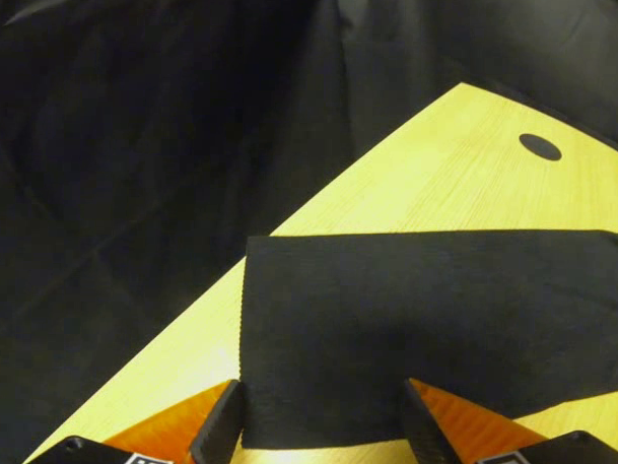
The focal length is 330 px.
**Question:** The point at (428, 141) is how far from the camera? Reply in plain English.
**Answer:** Its depth is about 285 mm.

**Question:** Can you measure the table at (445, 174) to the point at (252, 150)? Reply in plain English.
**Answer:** Just about 349 mm.

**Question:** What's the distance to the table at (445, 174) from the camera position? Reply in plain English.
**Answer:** I'd estimate 249 mm.

